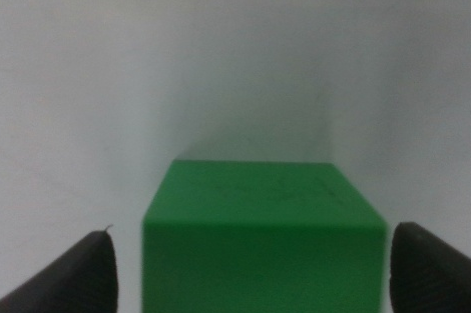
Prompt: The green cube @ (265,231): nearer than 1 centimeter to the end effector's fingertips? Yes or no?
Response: no

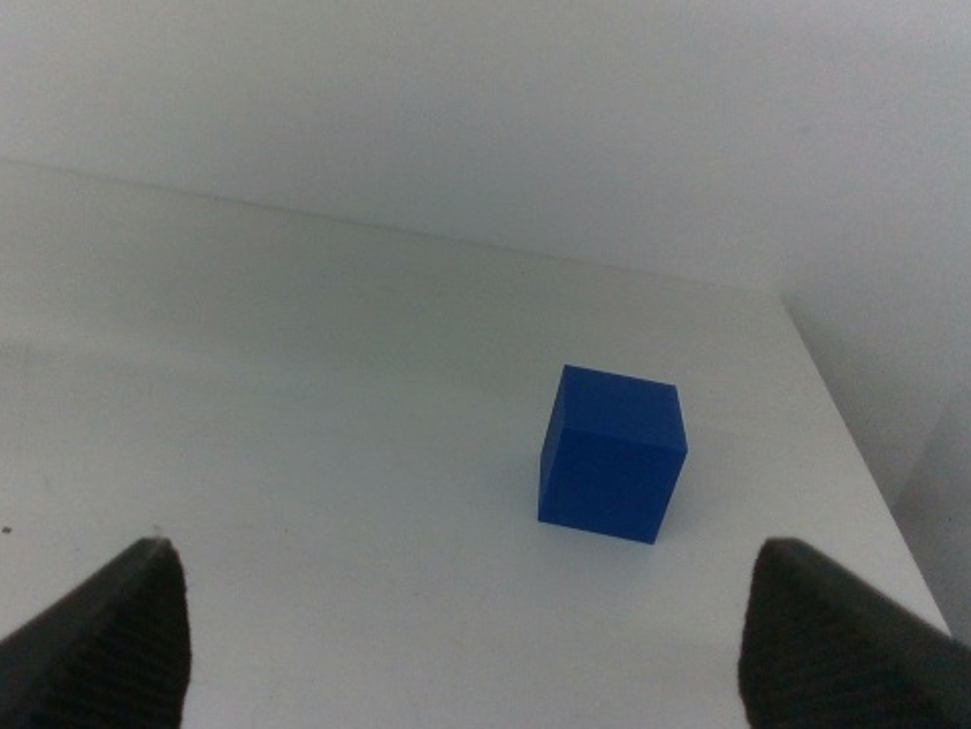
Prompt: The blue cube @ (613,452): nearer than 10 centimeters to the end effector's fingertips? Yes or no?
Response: no

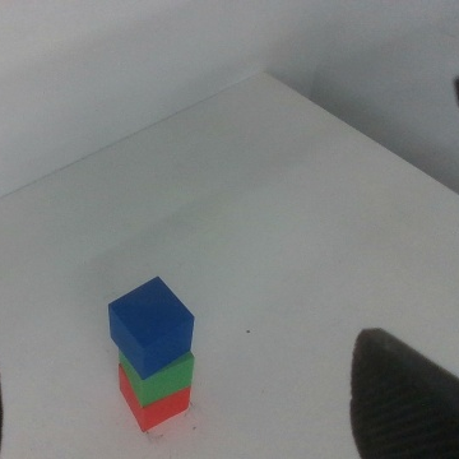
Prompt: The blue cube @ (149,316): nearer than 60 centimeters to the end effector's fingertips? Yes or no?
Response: yes

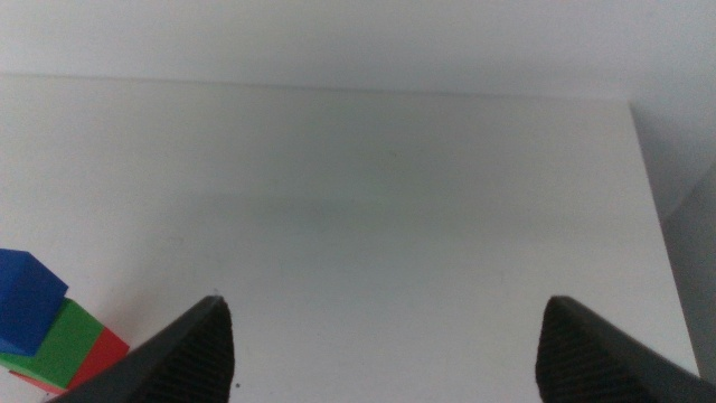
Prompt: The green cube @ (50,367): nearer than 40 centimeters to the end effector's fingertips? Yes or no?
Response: yes

